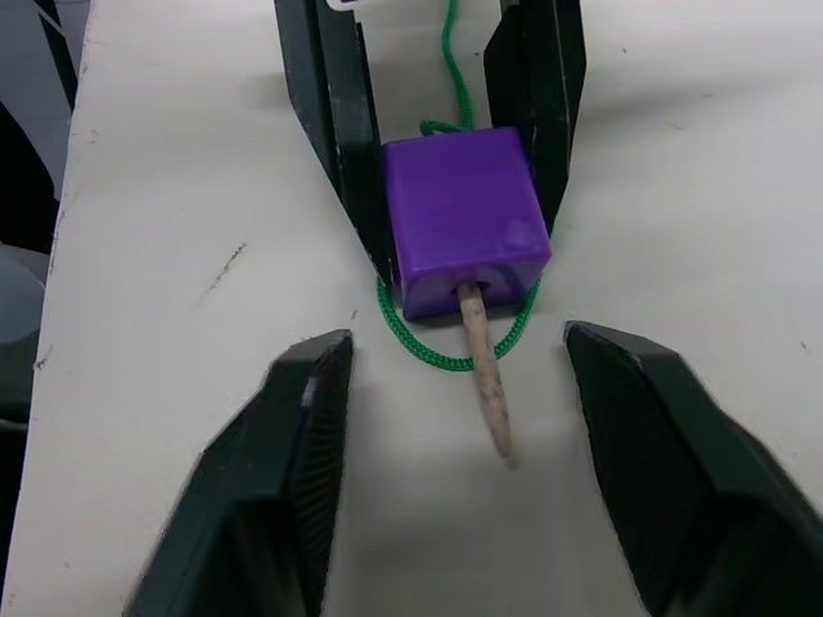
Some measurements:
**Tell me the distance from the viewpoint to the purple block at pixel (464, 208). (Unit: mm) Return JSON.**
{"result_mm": 95}

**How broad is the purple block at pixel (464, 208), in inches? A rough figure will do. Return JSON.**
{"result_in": 1}

